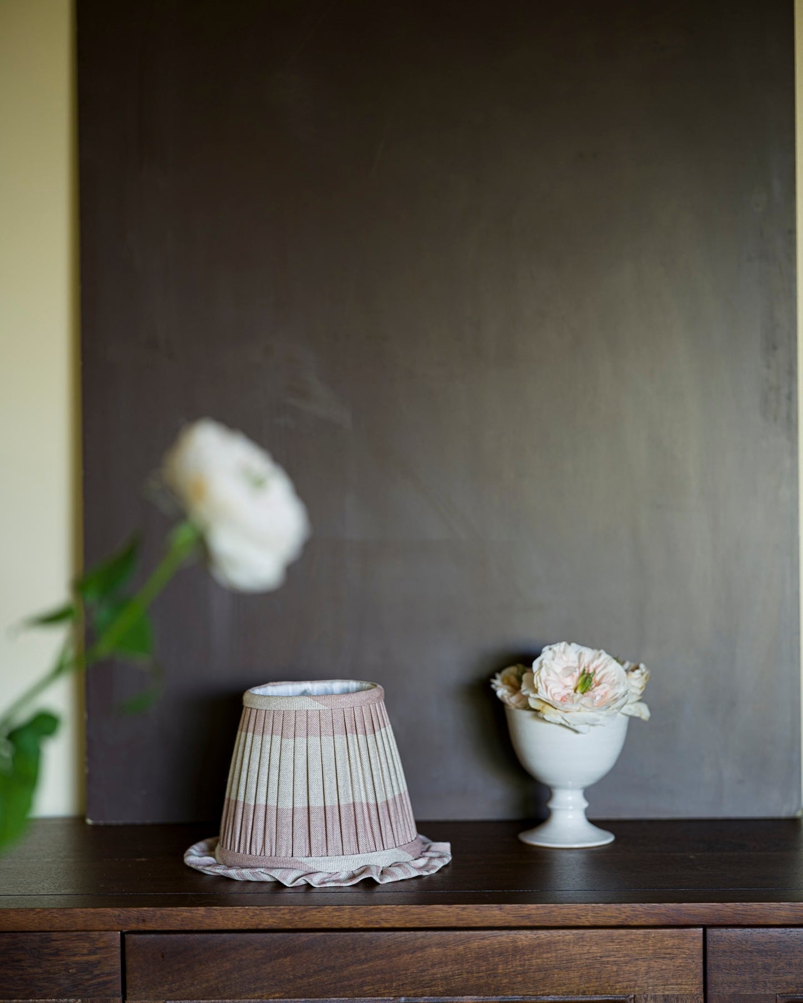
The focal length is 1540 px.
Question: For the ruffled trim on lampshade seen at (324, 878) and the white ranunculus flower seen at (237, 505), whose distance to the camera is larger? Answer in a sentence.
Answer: The ruffled trim on lampshade is further.

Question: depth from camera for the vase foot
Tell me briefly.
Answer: Somewhere near 4.1 feet.

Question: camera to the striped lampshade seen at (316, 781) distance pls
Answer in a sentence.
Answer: The depth is 3.8 feet.

